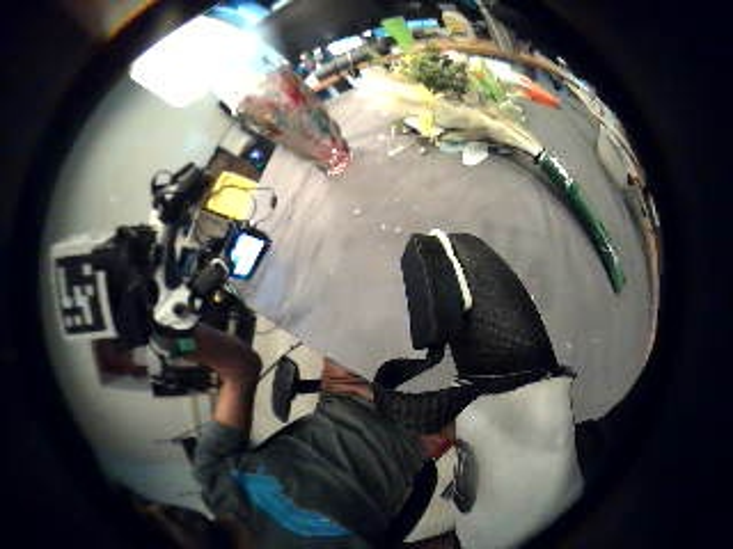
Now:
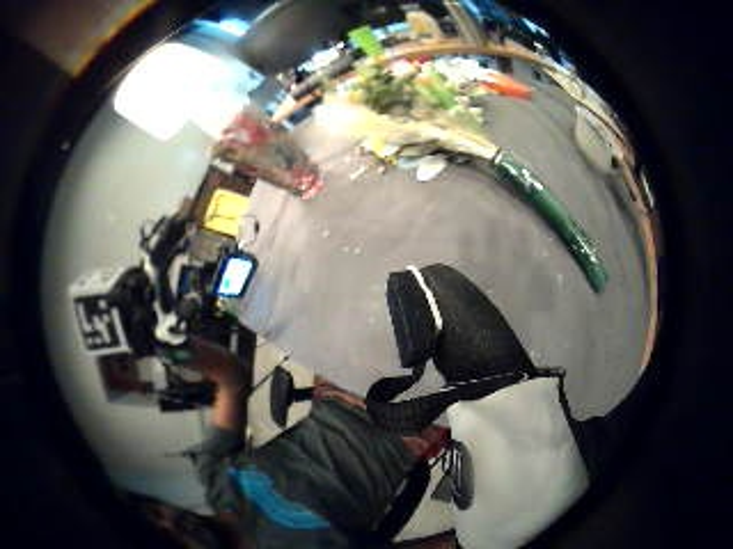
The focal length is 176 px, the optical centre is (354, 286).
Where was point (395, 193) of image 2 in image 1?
[435, 175]
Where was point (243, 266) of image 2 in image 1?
[255, 244]
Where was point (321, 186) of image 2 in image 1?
[353, 162]
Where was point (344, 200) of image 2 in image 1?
[378, 178]
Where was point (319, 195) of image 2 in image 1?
[351, 171]
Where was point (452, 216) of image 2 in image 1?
[498, 204]
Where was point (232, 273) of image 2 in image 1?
[241, 251]
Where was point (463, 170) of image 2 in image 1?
[505, 162]
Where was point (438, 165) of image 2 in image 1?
[483, 153]
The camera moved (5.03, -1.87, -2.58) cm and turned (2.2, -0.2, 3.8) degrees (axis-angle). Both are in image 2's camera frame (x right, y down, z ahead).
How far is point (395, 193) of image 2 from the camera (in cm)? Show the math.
Same point in image 1: (435, 175)
Lens distortion: too large to triangulate
Depth ≈ 25.6 cm
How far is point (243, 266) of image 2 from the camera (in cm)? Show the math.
Same point in image 1: (255, 244)
Lens distortion: too large to triangulate
Depth ≈ 45.8 cm
